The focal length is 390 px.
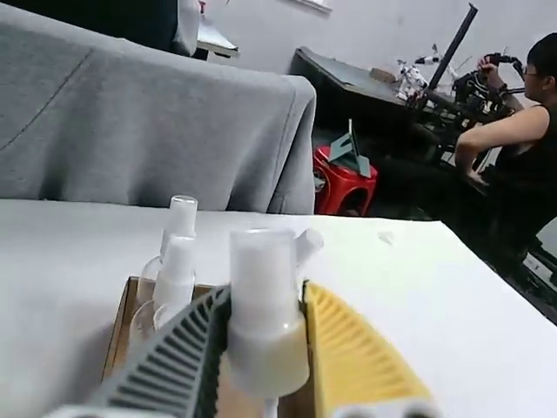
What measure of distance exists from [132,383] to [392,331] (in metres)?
0.409

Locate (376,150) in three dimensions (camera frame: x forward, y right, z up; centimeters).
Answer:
(194.0, 47.9, 29.8)

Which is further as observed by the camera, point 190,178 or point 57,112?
point 190,178

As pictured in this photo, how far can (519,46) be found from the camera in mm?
2642

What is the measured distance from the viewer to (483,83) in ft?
5.508

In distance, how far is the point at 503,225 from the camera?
5.000 feet

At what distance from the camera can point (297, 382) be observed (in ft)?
0.373

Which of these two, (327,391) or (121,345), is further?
(121,345)

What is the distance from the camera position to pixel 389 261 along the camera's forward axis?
22.56 inches

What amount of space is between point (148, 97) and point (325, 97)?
1.719 metres

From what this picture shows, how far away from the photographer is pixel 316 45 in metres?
2.237

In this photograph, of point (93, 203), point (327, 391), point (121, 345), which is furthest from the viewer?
point (93, 203)

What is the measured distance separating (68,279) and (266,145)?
27.4 centimetres

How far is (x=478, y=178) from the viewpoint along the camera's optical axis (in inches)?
61.69

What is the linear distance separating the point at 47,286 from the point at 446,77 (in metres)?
2.133

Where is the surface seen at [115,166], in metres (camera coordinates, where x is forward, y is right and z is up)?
(0.434, -0.181, 0.048)

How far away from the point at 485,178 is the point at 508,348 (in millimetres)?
1240

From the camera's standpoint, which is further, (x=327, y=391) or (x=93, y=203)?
(x=93, y=203)

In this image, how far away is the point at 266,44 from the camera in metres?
2.138

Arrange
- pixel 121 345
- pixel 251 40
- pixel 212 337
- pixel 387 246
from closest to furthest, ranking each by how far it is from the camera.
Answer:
pixel 212 337
pixel 121 345
pixel 387 246
pixel 251 40

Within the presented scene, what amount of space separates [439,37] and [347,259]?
7.896ft

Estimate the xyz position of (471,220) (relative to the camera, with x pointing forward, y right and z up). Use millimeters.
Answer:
(1614, 785, -42)

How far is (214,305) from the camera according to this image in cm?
11.2
